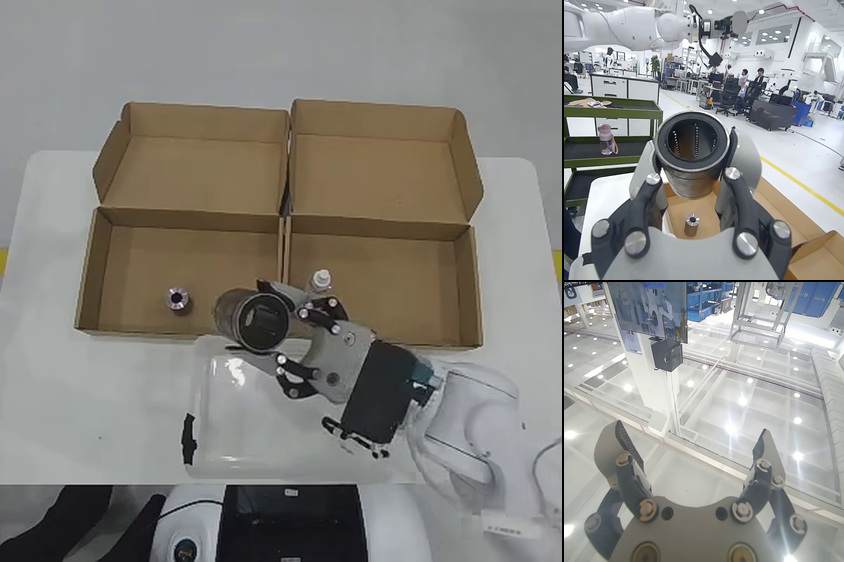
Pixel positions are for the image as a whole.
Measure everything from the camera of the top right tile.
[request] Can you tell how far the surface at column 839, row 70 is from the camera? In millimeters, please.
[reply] 5511
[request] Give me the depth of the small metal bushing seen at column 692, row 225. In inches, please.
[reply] 15.5
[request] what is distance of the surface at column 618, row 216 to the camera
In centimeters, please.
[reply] 7.2
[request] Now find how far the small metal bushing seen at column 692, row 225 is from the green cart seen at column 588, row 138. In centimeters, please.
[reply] 115.1
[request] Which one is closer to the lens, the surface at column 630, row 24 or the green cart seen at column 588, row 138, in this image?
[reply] surface at column 630, row 24
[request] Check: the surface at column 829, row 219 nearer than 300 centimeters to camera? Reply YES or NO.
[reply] YES
